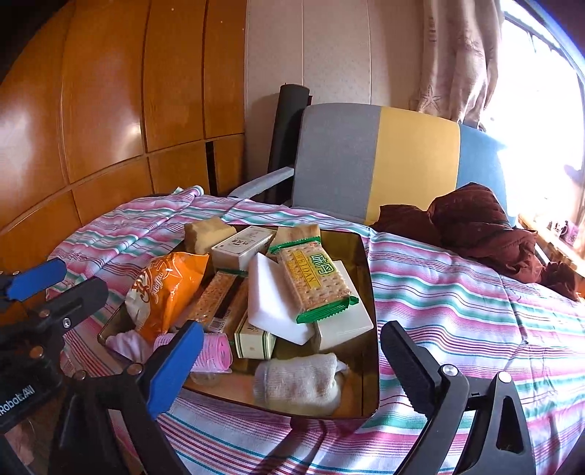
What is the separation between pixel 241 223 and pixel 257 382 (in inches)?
14.78

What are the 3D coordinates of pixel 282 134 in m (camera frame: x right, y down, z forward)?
(-0.046, -0.648, 1.067)

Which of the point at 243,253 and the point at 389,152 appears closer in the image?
the point at 243,253

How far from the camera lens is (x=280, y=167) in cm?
113.9

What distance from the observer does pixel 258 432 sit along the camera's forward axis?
0.150m

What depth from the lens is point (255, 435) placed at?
0.148 m

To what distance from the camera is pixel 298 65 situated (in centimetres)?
97.0

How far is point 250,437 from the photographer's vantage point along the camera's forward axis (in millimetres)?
145

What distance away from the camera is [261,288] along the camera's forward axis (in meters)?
0.197

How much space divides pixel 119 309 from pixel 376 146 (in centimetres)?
101.3

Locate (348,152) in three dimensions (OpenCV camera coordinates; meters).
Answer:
(0.254, -0.464, 0.905)

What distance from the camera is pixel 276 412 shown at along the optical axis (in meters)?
0.126

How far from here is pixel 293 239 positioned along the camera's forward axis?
30.9 centimetres

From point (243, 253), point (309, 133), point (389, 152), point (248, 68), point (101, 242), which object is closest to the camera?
point (243, 253)

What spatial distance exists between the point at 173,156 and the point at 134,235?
0.670 m

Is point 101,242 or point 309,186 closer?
point 101,242

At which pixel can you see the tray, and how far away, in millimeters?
(369, 365), 178 millimeters

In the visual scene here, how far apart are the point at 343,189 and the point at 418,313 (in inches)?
31.53
